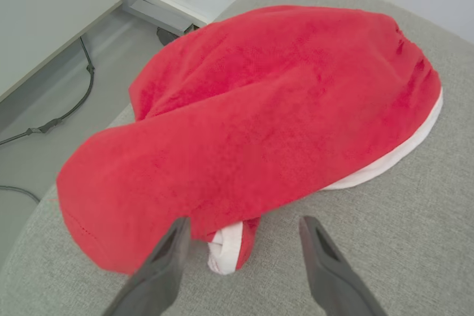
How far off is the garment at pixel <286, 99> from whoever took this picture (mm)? 161 millimetres
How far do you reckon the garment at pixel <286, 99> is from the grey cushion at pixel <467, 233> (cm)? 14.8 centimetres
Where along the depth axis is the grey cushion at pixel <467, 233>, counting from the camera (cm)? 17.9 centimetres
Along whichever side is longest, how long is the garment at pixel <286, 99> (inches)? 10.0 inches
